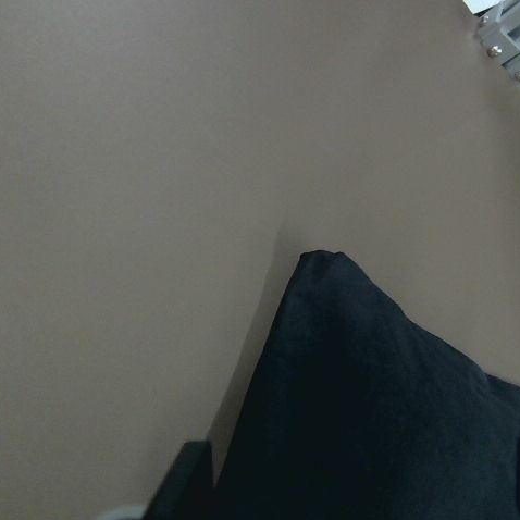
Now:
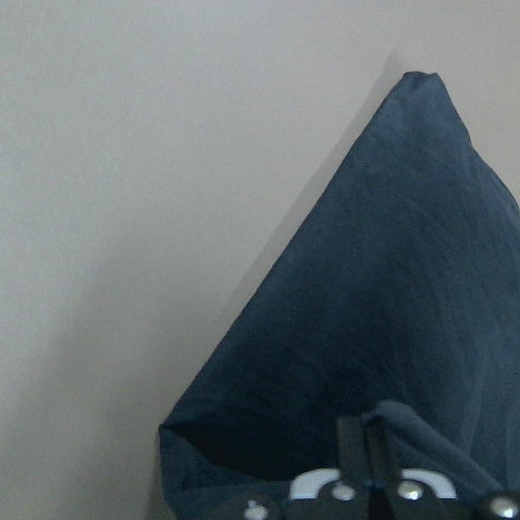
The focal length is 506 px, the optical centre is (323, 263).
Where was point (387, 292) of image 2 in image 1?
out of view
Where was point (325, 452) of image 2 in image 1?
out of view
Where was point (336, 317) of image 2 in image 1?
out of view
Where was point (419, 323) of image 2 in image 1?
out of view
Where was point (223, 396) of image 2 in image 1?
out of view
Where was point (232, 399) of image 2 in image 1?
out of view
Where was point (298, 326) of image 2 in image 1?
out of view
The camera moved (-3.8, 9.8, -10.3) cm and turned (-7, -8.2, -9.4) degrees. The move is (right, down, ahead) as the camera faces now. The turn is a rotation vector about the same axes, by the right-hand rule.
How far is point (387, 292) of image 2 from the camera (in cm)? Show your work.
Same point in image 1: out of view, so can't triangulate
Depth ≈ 26.5 cm
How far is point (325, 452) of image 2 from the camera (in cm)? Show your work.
Same point in image 1: out of view, so can't triangulate
Depth ≈ 23.7 cm
